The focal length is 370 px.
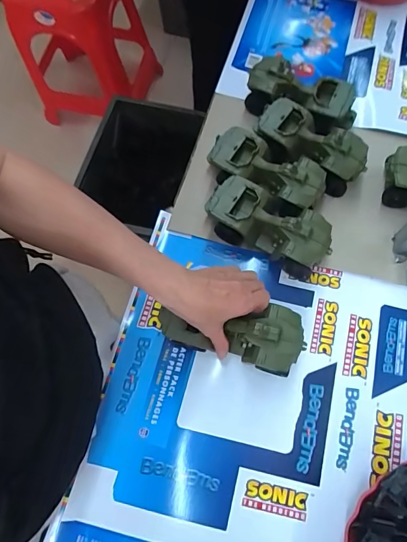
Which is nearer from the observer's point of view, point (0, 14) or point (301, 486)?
point (301, 486)

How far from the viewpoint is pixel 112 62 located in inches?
49.55

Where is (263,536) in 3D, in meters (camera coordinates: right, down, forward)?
(0.074, 0.315, 0.453)

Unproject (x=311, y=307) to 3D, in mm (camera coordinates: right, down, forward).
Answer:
(160, 53, 531)

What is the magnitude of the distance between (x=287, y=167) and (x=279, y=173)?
0.015 metres

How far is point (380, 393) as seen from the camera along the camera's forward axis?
483 millimetres

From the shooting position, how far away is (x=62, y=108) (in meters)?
1.447

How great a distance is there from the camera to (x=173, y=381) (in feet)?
1.707

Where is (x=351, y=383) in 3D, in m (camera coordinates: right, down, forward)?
(0.203, 0.154, 0.493)

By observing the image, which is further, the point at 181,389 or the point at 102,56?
the point at 102,56

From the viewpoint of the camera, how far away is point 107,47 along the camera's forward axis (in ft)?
4.054

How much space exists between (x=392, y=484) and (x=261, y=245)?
33.6 centimetres

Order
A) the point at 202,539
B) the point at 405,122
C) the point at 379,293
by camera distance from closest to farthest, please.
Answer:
1. the point at 202,539
2. the point at 379,293
3. the point at 405,122

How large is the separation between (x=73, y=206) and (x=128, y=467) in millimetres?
329

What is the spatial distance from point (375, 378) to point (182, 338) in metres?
0.268

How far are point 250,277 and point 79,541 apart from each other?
1.207ft

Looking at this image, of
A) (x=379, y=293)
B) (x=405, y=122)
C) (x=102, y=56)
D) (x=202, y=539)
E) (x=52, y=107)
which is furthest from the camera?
(x=52, y=107)

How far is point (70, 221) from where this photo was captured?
1.209 feet

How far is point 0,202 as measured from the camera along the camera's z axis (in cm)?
35.2

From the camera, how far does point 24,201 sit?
35.8cm

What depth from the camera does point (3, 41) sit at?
180.9 centimetres

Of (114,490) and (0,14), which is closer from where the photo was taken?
(114,490)

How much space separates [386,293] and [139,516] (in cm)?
43.4
